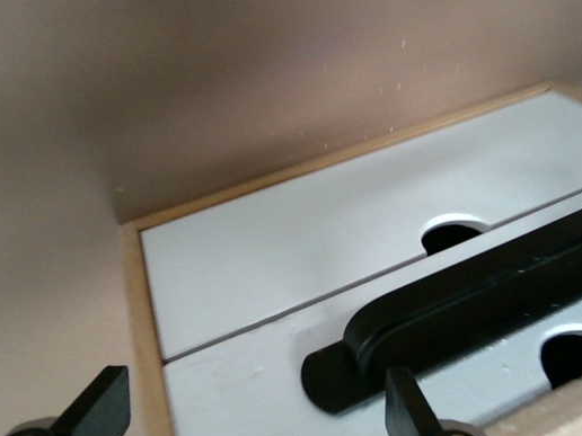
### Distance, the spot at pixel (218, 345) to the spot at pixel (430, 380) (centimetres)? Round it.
10 centimetres.

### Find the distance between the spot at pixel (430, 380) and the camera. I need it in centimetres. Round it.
20 centimetres.

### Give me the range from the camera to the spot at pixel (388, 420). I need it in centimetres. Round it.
15 centimetres.

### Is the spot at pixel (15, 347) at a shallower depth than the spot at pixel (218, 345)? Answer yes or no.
No.

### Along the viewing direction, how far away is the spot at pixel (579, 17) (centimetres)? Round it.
33 centimetres.

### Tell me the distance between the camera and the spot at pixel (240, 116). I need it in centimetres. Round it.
27 centimetres.

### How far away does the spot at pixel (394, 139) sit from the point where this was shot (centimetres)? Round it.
32 centimetres.

